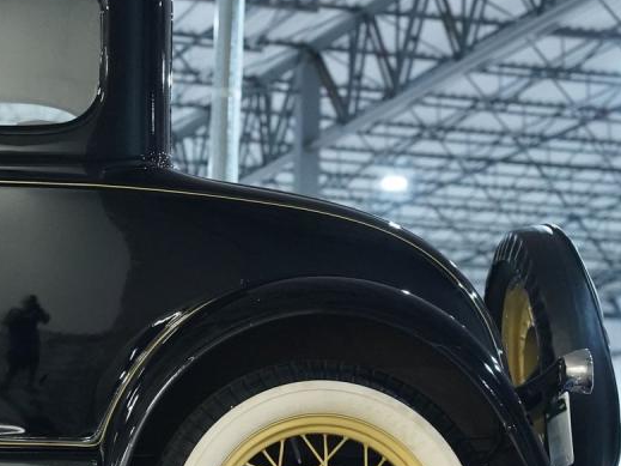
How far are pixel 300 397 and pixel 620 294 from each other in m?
22.9

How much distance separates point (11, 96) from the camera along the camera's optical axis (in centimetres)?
286

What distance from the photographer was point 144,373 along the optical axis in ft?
8.77

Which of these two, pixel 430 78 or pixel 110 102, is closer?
pixel 110 102

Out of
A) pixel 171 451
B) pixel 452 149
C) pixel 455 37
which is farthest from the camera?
pixel 452 149

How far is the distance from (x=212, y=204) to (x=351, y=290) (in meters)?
0.33

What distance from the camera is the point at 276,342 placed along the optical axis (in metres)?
2.91

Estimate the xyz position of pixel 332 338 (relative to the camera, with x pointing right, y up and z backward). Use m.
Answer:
(0.04, -0.21, -2.92)

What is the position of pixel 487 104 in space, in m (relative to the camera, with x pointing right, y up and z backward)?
(2.13, 1.55, -17.80)

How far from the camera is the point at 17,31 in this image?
2882 millimetres

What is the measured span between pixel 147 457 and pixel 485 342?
2.36 feet

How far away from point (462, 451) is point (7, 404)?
34.5 inches

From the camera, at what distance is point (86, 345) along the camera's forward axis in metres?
2.72

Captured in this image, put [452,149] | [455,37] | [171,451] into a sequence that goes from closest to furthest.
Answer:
[171,451]
[455,37]
[452,149]

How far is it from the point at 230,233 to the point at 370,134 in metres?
15.8

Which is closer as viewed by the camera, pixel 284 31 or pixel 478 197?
pixel 284 31

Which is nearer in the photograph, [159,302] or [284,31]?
[159,302]

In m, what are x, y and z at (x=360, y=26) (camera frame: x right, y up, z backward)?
(0.51, 2.13, -15.16)

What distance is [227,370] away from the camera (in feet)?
9.45

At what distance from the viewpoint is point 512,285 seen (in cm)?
349

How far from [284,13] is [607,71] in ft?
14.4

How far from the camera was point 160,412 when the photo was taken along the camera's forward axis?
9.26 ft

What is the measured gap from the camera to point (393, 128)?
60.7ft
